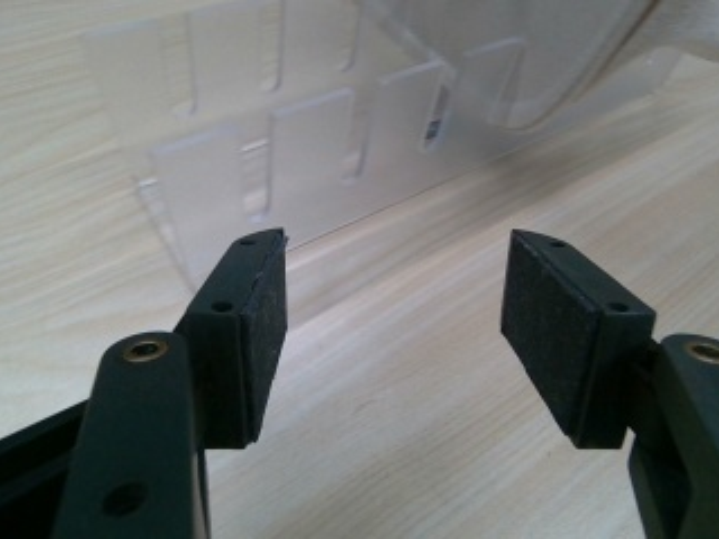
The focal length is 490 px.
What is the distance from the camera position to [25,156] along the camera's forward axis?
8.61 inches

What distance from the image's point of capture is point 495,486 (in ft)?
0.50

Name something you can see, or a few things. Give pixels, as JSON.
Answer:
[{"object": "clear plastic rack", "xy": [281, 156]}]

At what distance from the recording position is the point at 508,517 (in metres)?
0.15

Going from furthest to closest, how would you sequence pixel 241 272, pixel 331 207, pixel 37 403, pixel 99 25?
pixel 99 25 → pixel 331 207 → pixel 37 403 → pixel 241 272

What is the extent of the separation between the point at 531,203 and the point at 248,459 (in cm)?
16.6

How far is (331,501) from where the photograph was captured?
14.5 cm

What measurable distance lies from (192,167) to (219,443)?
8.4 centimetres

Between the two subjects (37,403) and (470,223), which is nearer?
(37,403)

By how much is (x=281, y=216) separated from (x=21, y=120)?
15.3 cm

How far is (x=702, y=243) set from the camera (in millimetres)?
223

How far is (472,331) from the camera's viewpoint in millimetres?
185

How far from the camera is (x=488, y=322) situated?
188 mm

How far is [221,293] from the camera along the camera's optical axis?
83 mm

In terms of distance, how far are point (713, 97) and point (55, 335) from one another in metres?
0.38

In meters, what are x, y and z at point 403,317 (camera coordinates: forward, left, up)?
(0.186, -0.017, -0.018)

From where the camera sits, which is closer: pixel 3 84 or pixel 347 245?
pixel 347 245

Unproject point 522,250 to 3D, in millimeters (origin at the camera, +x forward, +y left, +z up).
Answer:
(107, -36, 4)
